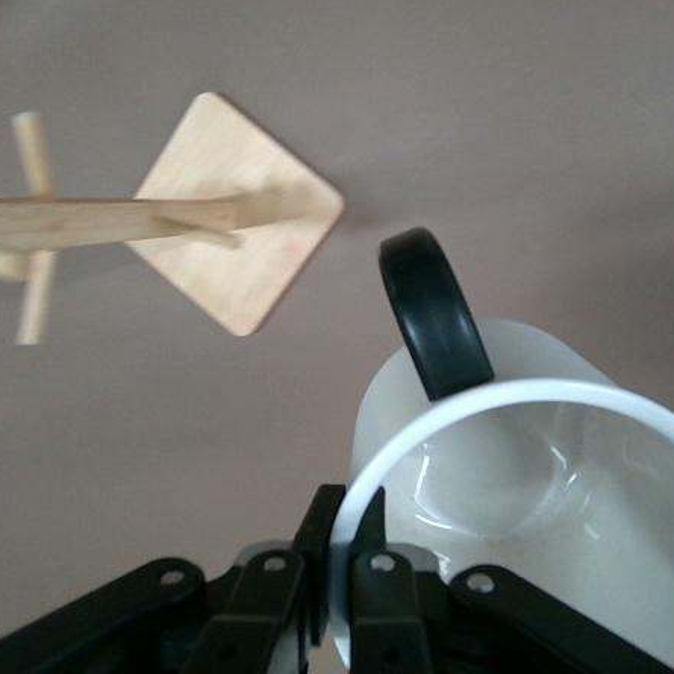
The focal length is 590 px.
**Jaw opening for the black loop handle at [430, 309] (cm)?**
I'd estimate 1.5 centimeters.

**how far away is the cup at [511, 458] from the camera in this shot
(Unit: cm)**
About 20.2 centimeters from the camera.

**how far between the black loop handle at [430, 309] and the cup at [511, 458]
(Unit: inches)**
roughly 3.9 inches

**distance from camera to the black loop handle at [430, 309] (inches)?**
Close to 4.9 inches.

